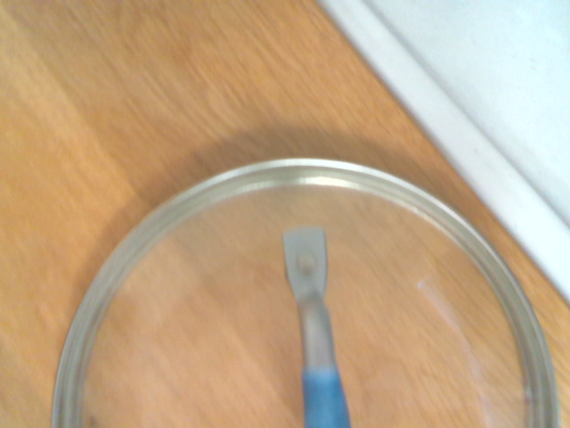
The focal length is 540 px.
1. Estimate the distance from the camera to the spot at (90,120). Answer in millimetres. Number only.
214
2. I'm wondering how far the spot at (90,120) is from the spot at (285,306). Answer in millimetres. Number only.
105
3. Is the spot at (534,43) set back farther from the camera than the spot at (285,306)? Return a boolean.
True
